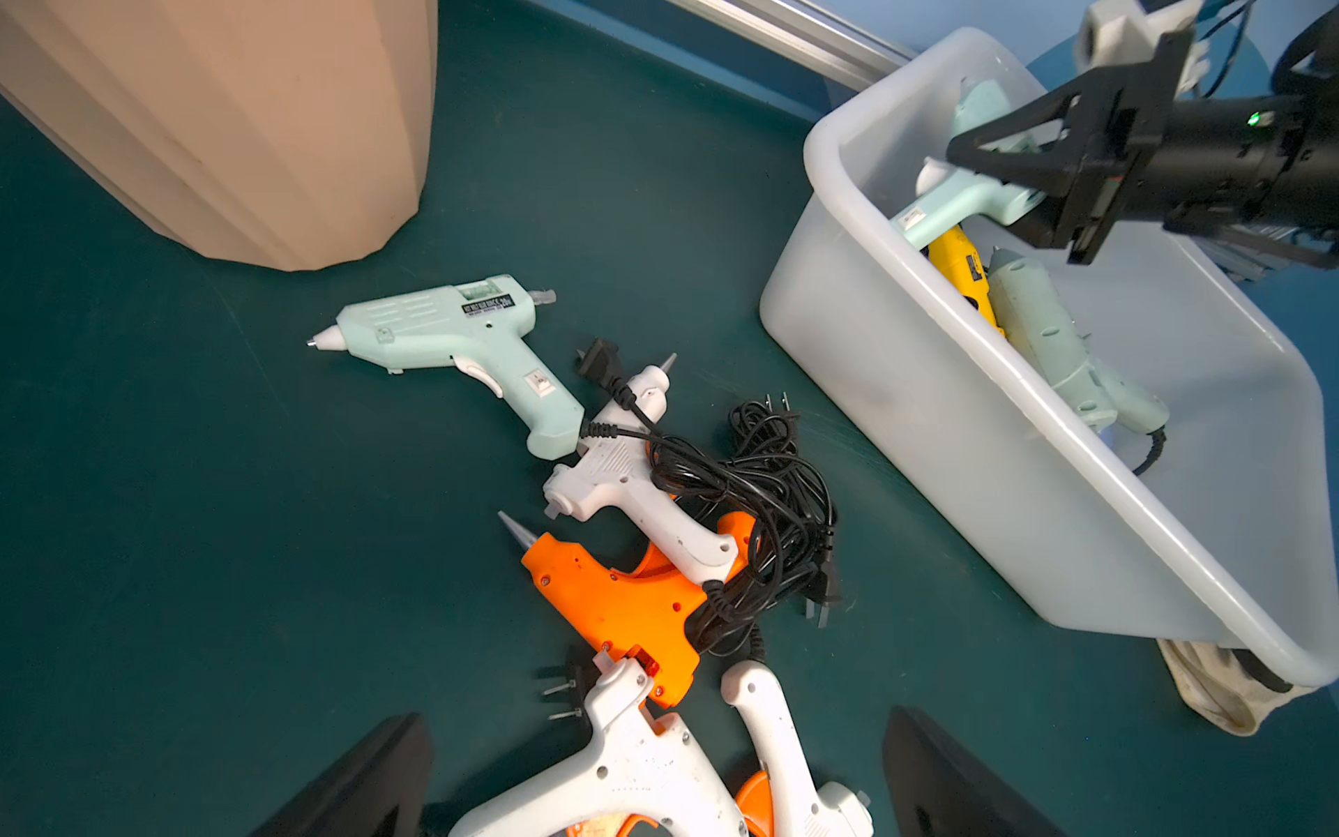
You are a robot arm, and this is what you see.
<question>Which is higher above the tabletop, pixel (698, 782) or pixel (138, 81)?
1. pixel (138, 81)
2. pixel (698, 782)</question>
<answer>1.</answer>
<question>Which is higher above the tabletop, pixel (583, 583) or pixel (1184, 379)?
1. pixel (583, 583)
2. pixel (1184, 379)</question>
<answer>2.</answer>
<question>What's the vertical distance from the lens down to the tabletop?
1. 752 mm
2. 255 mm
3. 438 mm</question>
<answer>2.</answer>
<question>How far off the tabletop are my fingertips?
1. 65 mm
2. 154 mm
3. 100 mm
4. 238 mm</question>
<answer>2.</answer>
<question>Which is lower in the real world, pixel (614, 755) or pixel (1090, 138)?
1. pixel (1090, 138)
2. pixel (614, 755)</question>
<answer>2.</answer>
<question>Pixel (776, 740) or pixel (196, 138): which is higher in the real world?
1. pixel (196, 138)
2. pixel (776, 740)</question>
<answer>1.</answer>
